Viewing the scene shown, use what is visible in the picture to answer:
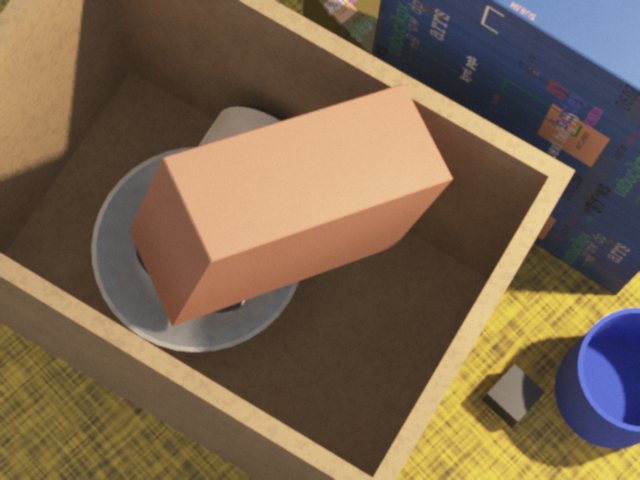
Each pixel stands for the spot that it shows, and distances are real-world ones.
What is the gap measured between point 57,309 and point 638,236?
345 millimetres

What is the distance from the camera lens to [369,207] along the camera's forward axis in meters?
0.73

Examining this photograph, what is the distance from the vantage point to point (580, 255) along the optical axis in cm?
93.8

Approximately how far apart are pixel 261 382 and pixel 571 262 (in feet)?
0.71

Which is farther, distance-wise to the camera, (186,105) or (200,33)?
(186,105)

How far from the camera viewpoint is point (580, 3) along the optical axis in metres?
0.71

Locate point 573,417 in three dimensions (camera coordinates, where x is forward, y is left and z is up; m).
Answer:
(0.917, -0.159, -0.112)

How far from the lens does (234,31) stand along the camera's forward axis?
818mm

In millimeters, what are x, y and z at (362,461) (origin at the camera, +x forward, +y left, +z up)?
(926, -27, -141)

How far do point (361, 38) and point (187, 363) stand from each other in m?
0.24

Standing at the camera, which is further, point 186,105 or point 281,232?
point 186,105

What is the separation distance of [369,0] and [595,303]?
248 millimetres

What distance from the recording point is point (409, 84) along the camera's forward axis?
764 mm

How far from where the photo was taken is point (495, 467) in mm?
931

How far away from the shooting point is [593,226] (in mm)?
883

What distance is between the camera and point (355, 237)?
770mm

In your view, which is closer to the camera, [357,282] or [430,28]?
[430,28]
